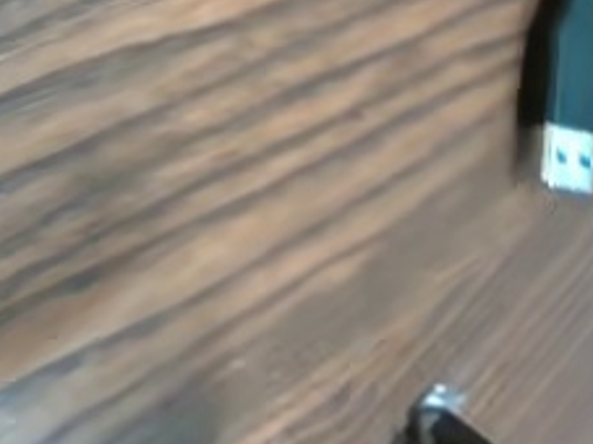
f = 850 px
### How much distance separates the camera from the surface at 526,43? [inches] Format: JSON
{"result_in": 7.0}

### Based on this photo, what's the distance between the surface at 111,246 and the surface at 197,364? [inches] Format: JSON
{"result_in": 0.9}

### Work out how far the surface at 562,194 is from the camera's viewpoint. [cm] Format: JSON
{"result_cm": 19.5}

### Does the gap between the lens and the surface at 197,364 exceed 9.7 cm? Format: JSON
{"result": true}

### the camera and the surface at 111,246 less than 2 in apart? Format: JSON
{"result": false}

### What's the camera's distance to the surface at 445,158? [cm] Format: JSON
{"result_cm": 16.2}

